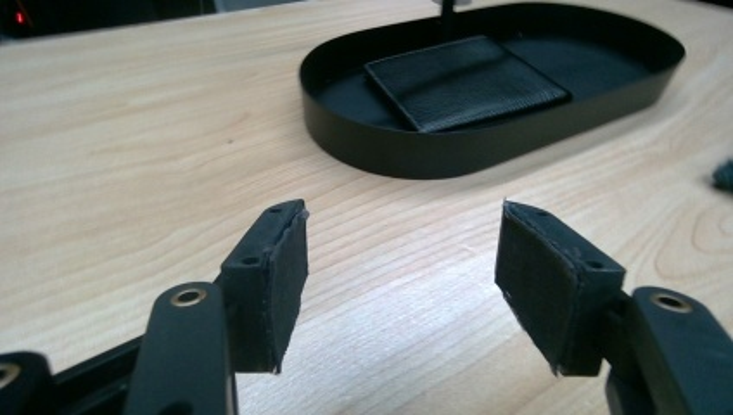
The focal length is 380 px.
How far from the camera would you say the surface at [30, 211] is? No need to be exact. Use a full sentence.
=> Measured from the camera, the surface at [30, 211] is 0.19 m away.
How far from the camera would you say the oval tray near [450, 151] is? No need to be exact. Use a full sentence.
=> Measured from the camera, the oval tray near [450, 151] is 0.20 m away.
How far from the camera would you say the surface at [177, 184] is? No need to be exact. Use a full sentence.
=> Measured from the camera, the surface at [177, 184] is 0.21 m away.
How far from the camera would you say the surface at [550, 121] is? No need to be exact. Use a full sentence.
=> Measured from the camera, the surface at [550, 121] is 0.22 m away.
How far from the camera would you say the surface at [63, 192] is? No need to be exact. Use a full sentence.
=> Measured from the camera, the surface at [63, 192] is 0.20 m away.
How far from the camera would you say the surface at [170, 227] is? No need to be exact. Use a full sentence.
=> Measured from the camera, the surface at [170, 227] is 0.19 m away.
